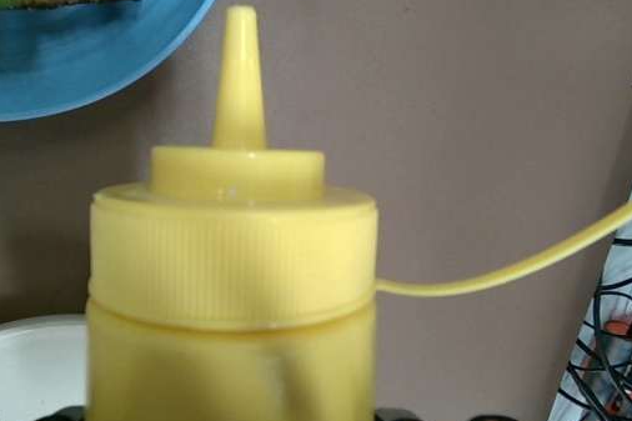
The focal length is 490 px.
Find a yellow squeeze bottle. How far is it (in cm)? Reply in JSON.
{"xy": [232, 280], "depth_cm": 7.4}
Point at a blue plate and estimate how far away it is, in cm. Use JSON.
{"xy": [24, 63], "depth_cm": 18.9}
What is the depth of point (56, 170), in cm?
22.1
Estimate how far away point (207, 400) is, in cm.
7.6
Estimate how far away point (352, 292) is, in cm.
9.3
